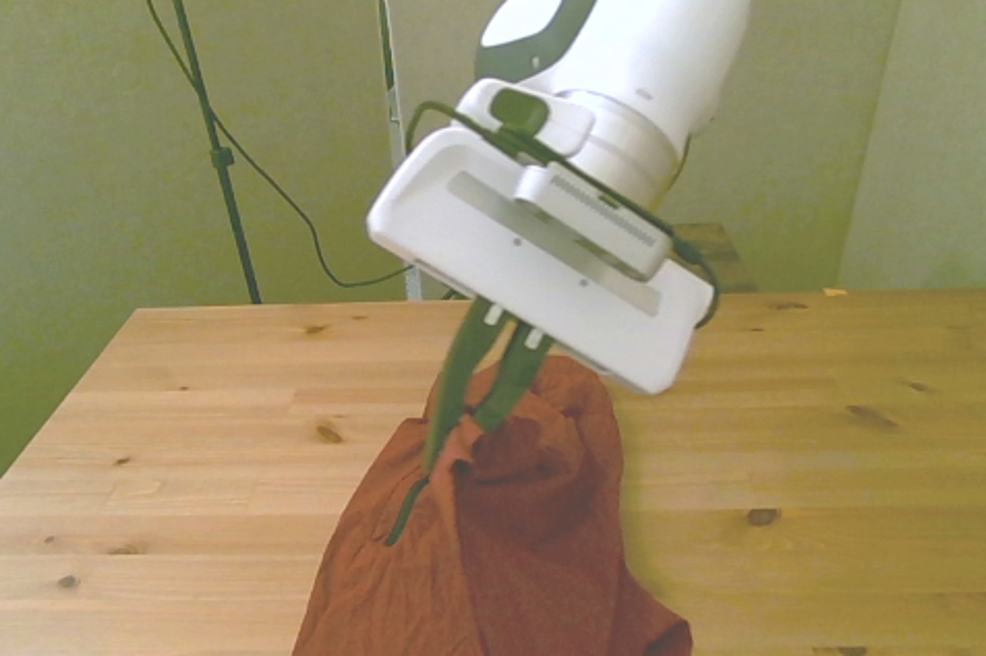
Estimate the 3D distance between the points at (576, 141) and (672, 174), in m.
0.16
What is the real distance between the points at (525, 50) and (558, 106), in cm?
6.2
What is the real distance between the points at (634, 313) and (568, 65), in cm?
15.3
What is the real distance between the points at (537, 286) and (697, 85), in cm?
15.1
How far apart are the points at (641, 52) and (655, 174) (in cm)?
6.8
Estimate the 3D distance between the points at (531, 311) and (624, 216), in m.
0.08
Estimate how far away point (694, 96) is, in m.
0.48
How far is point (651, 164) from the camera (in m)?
0.47
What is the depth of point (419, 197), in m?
0.45
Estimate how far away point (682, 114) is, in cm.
48.1
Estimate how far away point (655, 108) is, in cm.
46.3
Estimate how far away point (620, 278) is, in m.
0.48
